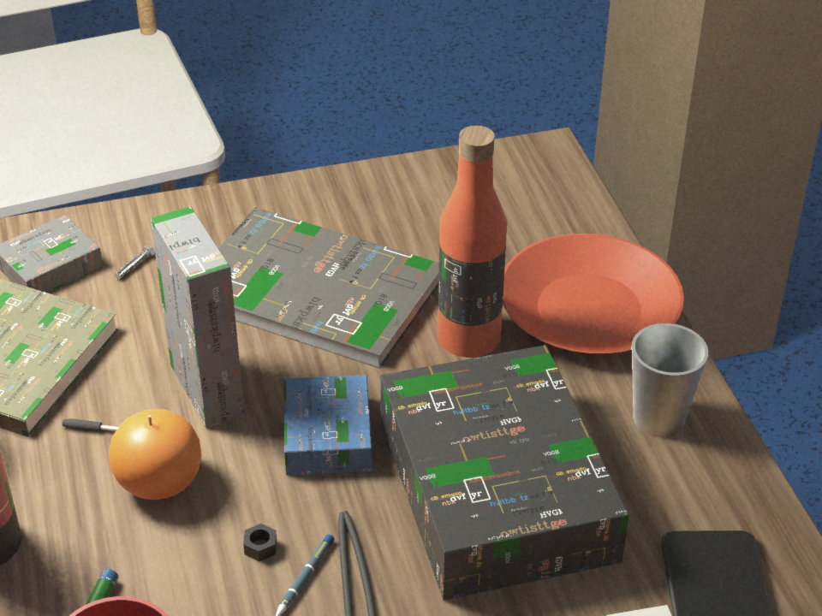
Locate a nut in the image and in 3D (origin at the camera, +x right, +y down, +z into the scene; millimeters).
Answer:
(259,535), at (-125, 187, 1267)

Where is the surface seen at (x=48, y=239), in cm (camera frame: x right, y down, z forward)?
(-36.0, -6.8, 152.5)

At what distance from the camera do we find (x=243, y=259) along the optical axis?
1.52m

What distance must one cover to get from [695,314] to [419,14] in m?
1.28

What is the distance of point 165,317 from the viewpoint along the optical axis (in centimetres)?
138.0

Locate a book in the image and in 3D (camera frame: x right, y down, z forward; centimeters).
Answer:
(325, 286), at (-8.2, -2.1, 148.7)

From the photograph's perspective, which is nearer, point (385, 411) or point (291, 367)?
point (385, 411)

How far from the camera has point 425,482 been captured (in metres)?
1.24

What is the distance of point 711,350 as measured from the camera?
105.74 inches

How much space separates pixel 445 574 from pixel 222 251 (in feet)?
1.54

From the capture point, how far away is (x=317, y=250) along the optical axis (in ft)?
5.01

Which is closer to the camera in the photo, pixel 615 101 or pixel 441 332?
pixel 441 332

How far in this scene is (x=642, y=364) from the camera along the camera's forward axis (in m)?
1.31

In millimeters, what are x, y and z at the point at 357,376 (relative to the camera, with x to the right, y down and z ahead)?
(-48, 62, 1374)

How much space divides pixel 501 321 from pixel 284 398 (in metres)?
0.22

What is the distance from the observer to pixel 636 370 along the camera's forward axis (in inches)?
52.02

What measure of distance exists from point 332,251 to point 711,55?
0.95 meters

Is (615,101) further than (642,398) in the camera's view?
Yes

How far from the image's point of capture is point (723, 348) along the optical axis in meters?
2.69
